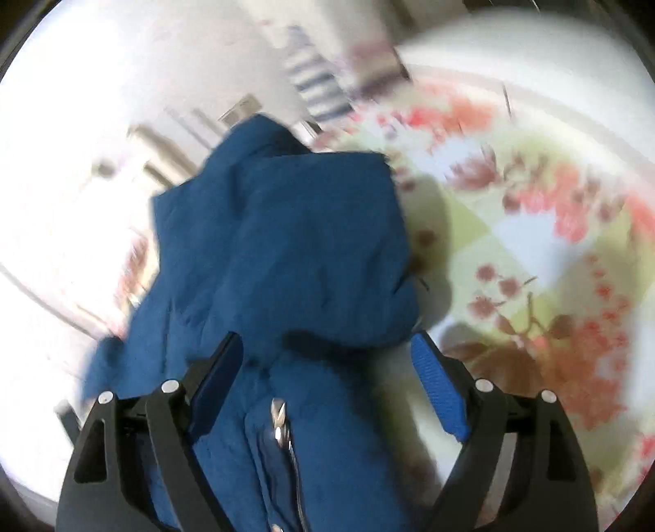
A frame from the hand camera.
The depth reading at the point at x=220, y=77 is 74.2 cm.
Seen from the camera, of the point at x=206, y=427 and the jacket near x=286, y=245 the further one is the jacket near x=286, y=245.
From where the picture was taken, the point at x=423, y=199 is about 19.9 cm away.
